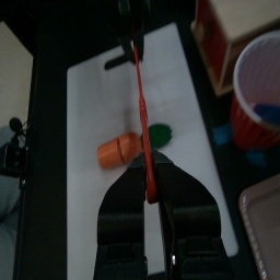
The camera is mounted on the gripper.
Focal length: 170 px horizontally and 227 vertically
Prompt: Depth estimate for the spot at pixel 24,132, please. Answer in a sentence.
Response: Measured from the camera, the spot at pixel 24,132 is 16.2 inches away.

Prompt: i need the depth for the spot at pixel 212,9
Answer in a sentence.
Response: The distance from the camera to the spot at pixel 212,9 is 10.4 inches.

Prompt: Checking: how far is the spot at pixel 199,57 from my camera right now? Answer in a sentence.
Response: Seen from the camera, the spot at pixel 199,57 lies at a depth of 14.6 inches.

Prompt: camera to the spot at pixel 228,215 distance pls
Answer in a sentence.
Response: The spot at pixel 228,215 is at a depth of 10.5 inches.

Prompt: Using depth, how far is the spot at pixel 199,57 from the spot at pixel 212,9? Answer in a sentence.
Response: The Euclidean distance from the spot at pixel 199,57 to the spot at pixel 212,9 measures 4.3 inches.

